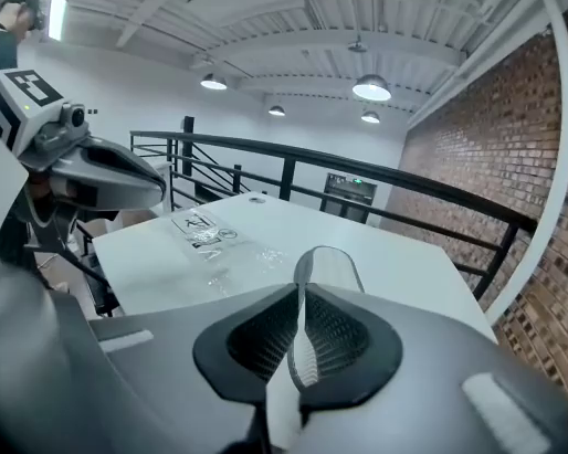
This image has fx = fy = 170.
**I want the depth gap: how far behind the spot at [204, 57] is the spot at [305, 87] (feet)? Leave out the unit.**
3.5

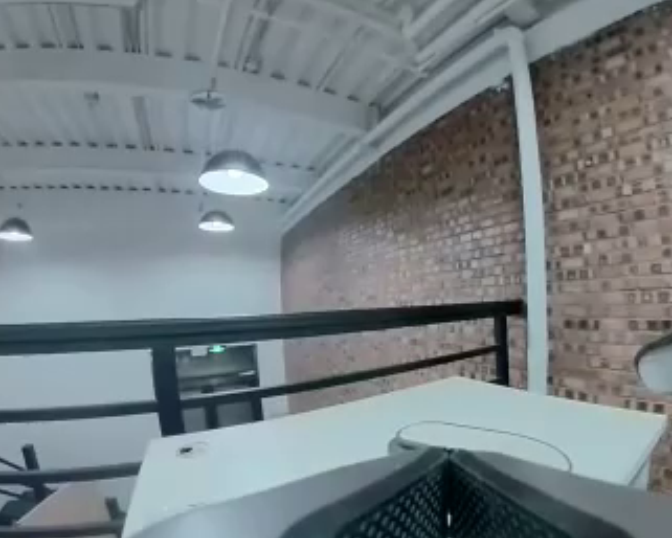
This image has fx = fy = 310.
**I want the depth gap: how far behind the spot at [566, 394] is the spot at [283, 61] (feet)? Leave out the unit.**
4.5

